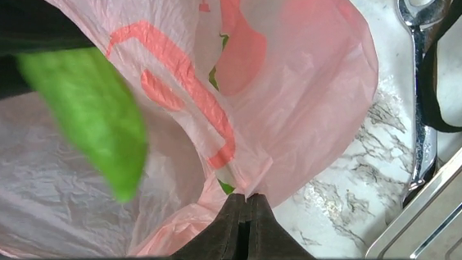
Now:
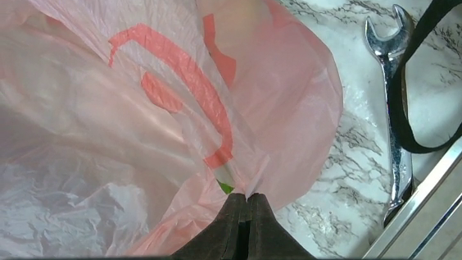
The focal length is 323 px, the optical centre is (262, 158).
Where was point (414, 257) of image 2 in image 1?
[431, 241]
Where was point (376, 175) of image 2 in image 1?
[398, 154]
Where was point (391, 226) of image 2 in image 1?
[411, 207]
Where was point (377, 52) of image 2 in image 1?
[408, 22]
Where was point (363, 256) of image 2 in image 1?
[376, 239]
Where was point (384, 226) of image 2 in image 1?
[403, 207]
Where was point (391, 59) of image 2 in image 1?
[422, 30]
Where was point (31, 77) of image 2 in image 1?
hidden
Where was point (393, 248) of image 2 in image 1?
[411, 229]
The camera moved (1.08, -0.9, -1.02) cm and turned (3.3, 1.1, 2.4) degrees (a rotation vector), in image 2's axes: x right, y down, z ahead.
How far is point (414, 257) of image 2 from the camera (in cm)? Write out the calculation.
In image 1: (431, 241)
Lens distortion: small
Corrected for the turn = (431, 241) rotated by (-3.3, -1.1, -2.4) degrees = (430, 253)
Disparity in x = 430 − 414 = 16 px
Pixels from centre = 430 − 262 = 168 px
Depth = (focal length × move right − pixels from centre × move ahead) / disparity = (323 × 1.08 − 168 × (-1.02)) / 16 = (348.84 − (-171.36)) / 16 = 520.2 / 16 = 32.5 cm
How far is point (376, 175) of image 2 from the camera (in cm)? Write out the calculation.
In image 1: (398, 154)
Lens distortion: small
Corrected for the turn = (398, 154) rotated by (-3.3, -1.1, -2.4) degrees = (391, 167)
Disparity in x = 391 − 376 = 15 px
Pixels from centre = 391 − 262 = 129 px
Depth = (focal length × move right − pixels from centre × move ahead) / disparity = (323 × 1.08 − 129 × (-1.02)) / 15 = (348.84 − (-131.58)) / 15 = 480.42 / 15 = 32.0 cm
